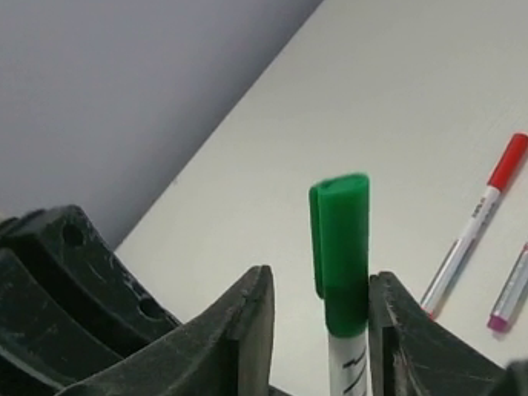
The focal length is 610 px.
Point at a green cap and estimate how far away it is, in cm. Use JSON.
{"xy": [339, 200], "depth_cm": 13.0}
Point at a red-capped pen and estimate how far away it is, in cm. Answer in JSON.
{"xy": [459, 254], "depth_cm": 38.5}
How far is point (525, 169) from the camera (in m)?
0.40
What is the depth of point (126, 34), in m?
0.63
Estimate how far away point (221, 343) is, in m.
0.10
